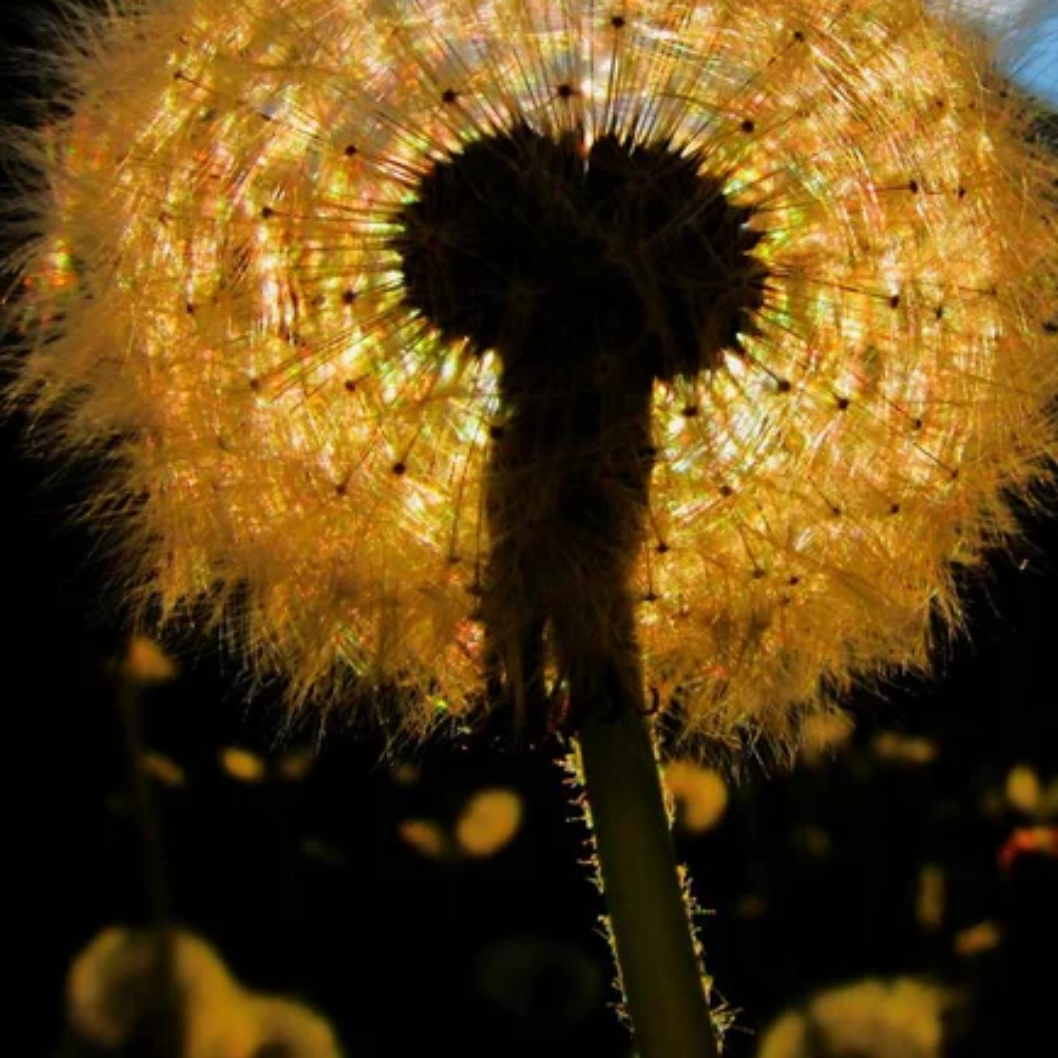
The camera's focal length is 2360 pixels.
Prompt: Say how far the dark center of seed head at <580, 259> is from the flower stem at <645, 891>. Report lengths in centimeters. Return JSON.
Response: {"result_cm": 2.6}

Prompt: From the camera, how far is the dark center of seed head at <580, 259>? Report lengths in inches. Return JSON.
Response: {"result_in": 3.7}

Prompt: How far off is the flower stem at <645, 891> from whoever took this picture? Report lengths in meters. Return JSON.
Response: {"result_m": 0.097}

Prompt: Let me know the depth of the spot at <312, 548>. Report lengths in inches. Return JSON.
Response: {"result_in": 4.0}

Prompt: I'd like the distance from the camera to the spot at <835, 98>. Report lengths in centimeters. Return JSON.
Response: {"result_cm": 10.4}

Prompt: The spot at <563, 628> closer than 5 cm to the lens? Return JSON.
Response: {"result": false}

